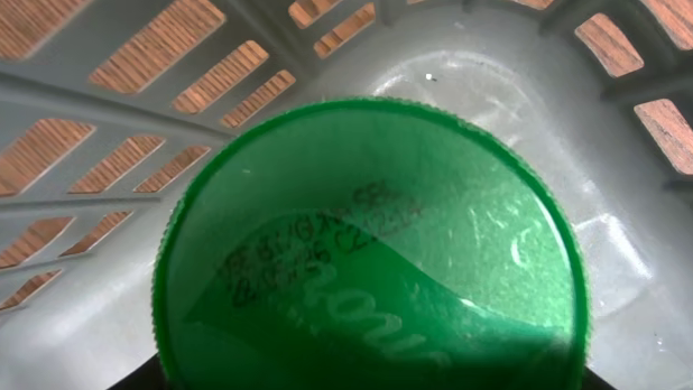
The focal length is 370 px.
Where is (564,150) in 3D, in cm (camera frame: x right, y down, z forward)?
(7.7, -1.6, 12.7)

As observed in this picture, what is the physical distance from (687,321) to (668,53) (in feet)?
0.335

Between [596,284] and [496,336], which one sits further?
[596,284]

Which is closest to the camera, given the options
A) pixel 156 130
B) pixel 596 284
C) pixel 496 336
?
pixel 496 336

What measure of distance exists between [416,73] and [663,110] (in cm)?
7.3

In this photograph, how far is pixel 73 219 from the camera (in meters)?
0.104

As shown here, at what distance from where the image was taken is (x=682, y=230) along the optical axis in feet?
0.387

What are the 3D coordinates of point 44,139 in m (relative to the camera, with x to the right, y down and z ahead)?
(-0.149, -0.027, 0.179)

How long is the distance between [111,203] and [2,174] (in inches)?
5.13

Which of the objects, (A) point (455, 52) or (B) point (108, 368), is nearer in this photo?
(A) point (455, 52)

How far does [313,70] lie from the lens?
114 millimetres

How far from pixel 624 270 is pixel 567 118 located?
61 mm

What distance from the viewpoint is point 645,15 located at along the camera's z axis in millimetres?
84

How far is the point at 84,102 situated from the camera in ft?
0.219

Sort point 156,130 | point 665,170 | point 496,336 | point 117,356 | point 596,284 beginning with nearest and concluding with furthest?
1. point 496,336
2. point 156,130
3. point 665,170
4. point 596,284
5. point 117,356

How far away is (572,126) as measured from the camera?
0.123m

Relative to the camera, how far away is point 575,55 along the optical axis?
0.360 ft

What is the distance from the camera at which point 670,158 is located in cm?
10.6

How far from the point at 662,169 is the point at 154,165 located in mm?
154

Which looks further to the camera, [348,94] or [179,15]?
[179,15]

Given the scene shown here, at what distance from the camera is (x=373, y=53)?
12.3 cm

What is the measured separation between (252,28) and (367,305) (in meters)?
0.062

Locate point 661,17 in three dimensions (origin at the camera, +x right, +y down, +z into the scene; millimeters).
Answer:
(126, -71, 144)
